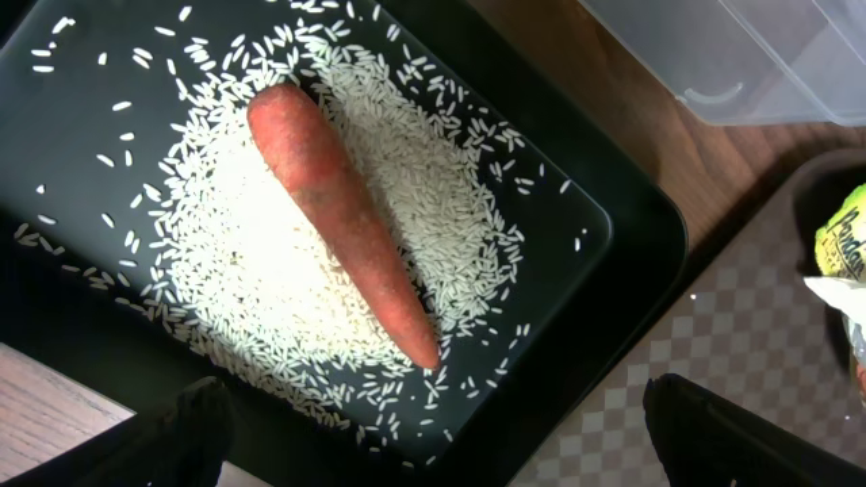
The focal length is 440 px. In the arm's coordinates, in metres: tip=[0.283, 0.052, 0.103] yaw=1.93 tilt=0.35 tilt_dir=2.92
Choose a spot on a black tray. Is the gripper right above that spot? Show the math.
Black tray: pixel (587, 313)
Spot straight below the gripper: (392, 291)
Gap right in the picture ≈ 0.095 m
Gap up in the picture ≈ -0.017 m
Picture right, in the arm's axes = (cos(yaw), sin(yaw)) = (cos(1.93), sin(1.93)) = (-0.352, 0.936)
Picture up, in the arm's axes = (-sin(yaw), cos(yaw)) = (-0.936, -0.352)
Move = gap right × picture right + gap up × picture up = 0.095 × (-0.352, 0.936) + (-0.017) × (-0.936, -0.352) = (-0.018, 0.095) m
Target = tip + move = (0.283, 0.052) + (-0.018, 0.095) = (0.265, 0.147) m
Length of the move = √((-0.018)² + 0.095²) = 0.097 m
Lined up (within 0.02 m)? 0.097 ≥ 0.02, so no
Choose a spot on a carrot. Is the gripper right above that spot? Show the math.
Carrot: pixel (299, 144)
Spot straight below the gripper: (392, 291)
Gap right in the picture ≈ -0.034 m
Gap up in the picture ≈ 0.059 m
Picture right, in the arm's axes = (cos(yaw), sin(yaw)) = (cos(1.93), sin(1.93)) = (-0.352, 0.936)
Picture up, in the arm's axes = (-sin(yaw), cos(yaw)) = (-0.936, -0.352)
Move = gap right × picture right + gap up × picture up = -0.034 × (-0.352, 0.936) + 0.059 × (-0.936, -0.352) = (-0.043, -0.053) m
Target = tip + move = (0.283, 0.052) + (-0.043, -0.053) = (0.240, -0.001) m
Length of the move = √((-0.043)² + (-0.053)²) = 0.068 m
Lined up (within 0.02 m)? 0.068 ≥ 0.02, so no
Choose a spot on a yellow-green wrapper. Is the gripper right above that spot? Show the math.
Yellow-green wrapper: pixel (840, 237)
Spot straight below the gripper: (392, 291)
Gap right in the picture ≈ 0.234 m
Gap up in the picture ≈ 0.018 m
Picture right, in the arm's axes = (cos(yaw), sin(yaw)) = (cos(1.93), sin(1.93)) = (-0.352, 0.936)
Picture up, in the arm's axes = (-sin(yaw), cos(yaw)) = (-0.936, -0.352)
Move = gap right × picture right + gap up × picture up = 0.234 × (-0.352, 0.936) + 0.018 × (-0.936, -0.352) = (-0.099, 0.213) m
Target = tip + move = (0.283, 0.052) + (-0.099, 0.213) = (0.184, 0.265) m
Length of the move = √((-0.099)² + 0.213²) = 0.235 m
Lined up (within 0.02 m)? 0.235 ≥ 0.02, so no
